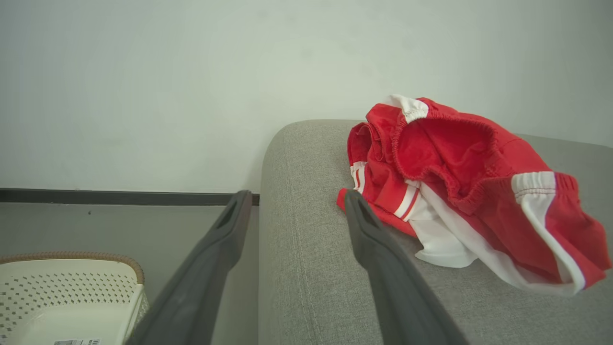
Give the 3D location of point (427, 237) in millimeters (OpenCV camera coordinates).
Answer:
(111, 43, 214)

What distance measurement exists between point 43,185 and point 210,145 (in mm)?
505

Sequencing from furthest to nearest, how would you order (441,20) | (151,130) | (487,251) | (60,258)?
(151,130)
(441,20)
(60,258)
(487,251)

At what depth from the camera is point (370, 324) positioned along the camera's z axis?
0.618ft

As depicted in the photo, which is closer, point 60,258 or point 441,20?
point 60,258

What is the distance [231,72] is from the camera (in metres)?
0.495

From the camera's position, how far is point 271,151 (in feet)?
1.479

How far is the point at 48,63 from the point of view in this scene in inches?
17.38

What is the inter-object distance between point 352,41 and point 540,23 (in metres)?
0.414

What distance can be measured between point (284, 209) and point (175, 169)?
0.469m

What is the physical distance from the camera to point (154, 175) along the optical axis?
2.108 feet

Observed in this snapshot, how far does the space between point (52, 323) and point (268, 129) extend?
59.6cm

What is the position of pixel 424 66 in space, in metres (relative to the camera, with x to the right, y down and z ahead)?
(0.262, -0.277, 0.516)

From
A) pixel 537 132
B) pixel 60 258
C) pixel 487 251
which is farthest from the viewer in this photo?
pixel 537 132

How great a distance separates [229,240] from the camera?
0.084m

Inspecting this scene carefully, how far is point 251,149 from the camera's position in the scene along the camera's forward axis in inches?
24.41

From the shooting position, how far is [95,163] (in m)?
0.598

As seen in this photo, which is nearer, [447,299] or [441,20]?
[447,299]

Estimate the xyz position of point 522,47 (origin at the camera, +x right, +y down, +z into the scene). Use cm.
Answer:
(48.4, -32.3, 49.9)

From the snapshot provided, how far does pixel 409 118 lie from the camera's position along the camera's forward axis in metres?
0.229

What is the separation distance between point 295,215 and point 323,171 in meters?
0.082

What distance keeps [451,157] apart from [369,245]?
0.618ft

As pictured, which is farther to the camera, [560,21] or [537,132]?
[537,132]
